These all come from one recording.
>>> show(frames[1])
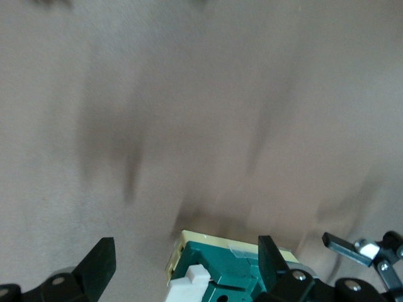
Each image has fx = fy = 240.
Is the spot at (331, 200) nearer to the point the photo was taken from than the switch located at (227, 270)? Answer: No
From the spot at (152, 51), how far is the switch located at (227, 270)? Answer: About 16.0 centimetres
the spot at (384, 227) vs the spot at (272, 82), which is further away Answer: The spot at (384, 227)
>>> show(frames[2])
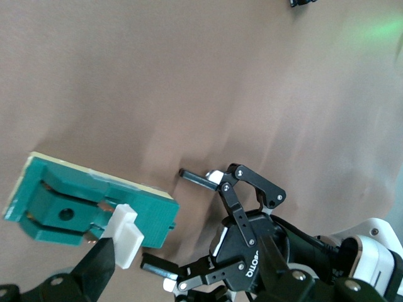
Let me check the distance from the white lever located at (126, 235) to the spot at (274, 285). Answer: About 8.7 centimetres
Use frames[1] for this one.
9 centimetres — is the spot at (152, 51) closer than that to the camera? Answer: No
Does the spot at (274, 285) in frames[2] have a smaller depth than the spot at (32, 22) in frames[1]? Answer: Yes
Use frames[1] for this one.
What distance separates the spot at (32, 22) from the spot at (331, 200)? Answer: About 27.5 centimetres
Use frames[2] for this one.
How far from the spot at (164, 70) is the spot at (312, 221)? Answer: About 33.9 centimetres
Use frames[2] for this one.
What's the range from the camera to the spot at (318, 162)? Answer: About 37.0 centimetres
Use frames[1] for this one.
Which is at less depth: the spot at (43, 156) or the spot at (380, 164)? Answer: The spot at (43, 156)
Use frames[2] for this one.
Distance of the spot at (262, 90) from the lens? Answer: About 27.9 centimetres
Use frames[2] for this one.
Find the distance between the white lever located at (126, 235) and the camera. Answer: About 14.5 centimetres
